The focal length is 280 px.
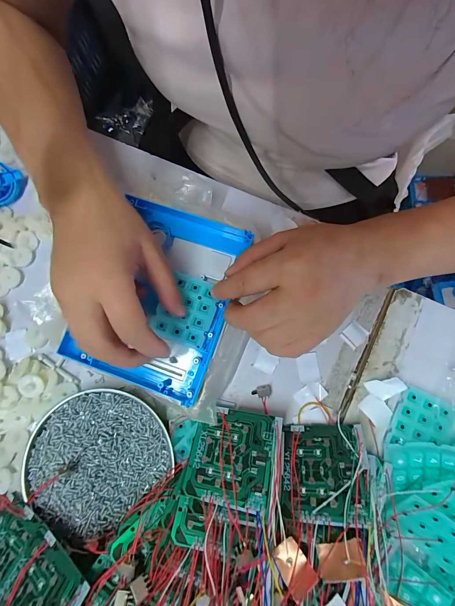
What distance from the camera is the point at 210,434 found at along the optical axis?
9.82 inches

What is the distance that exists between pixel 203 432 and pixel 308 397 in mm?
105

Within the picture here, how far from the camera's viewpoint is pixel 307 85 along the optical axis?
0.194 meters

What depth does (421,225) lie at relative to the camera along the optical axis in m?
0.215

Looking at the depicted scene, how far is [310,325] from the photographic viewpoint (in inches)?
8.14

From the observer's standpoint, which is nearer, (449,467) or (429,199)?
(449,467)

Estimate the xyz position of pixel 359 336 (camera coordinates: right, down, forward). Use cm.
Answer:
(13.2, 3.3, 28.0)

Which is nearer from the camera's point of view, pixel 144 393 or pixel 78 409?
pixel 78 409

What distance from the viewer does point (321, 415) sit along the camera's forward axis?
0.877 feet

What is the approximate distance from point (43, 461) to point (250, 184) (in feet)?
1.153

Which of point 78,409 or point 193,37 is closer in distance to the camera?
point 193,37

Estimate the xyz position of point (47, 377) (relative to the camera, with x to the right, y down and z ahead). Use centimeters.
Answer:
(-18.2, 7.5, 28.4)

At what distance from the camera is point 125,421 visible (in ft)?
0.864

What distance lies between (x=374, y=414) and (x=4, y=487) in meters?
0.355

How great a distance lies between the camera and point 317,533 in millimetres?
209

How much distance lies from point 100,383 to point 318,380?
0.722 feet

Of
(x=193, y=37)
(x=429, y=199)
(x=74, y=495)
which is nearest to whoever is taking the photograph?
(x=193, y=37)

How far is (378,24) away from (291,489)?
317 mm

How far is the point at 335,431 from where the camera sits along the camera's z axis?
250mm

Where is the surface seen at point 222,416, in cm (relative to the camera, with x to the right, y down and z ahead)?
(-0.4, 10.3, 25.5)

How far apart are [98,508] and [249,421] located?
0.152 metres

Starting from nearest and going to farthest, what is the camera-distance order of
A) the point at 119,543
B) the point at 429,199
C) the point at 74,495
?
the point at 119,543 < the point at 74,495 < the point at 429,199

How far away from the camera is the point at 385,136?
0.644 feet
